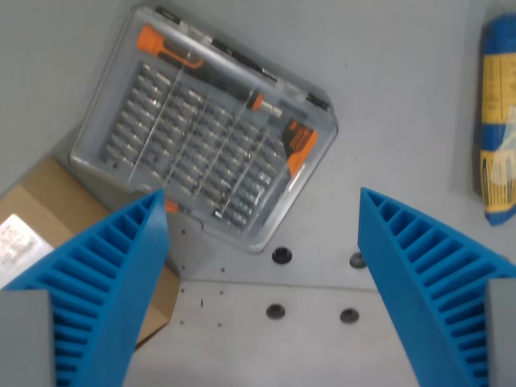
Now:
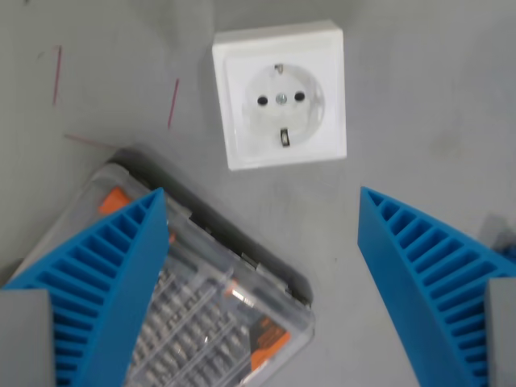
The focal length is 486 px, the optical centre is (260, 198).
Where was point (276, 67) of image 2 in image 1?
out of view
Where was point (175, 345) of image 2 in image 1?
[223, 168]
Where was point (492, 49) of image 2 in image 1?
out of view
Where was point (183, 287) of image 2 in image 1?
[219, 109]
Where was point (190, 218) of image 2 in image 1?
[212, 43]
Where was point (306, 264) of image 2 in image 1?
[321, 75]
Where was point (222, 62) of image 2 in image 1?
out of view
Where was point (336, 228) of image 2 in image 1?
[340, 34]
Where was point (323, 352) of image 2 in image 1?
[353, 161]
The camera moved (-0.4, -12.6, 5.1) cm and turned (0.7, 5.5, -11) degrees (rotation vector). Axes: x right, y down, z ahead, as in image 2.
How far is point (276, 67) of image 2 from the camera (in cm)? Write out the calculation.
Match in image 1: out of view, so can't triangulate
Depth by eye ≈ 23.0 cm
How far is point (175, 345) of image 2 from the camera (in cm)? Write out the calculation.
Match in image 1: (223, 168)
Lens distortion: small
With the camera's turn undone = (223, 168) rotated by (-0.7, -5.5, 11) degrees = (182, 163)
Parallax in y = 163 − 345 = -182 px
Pixels from centre = 163 − 198 = -35 px
Depth = (focal length × move down − pixels from centre × move ahead) / parallax = (486 × (-12.6) − (-35) × 5.1) / (-182) = (-6123.6 − (-178.5)) / (-182) = -5945.1 / (-182) = 32.7 cm
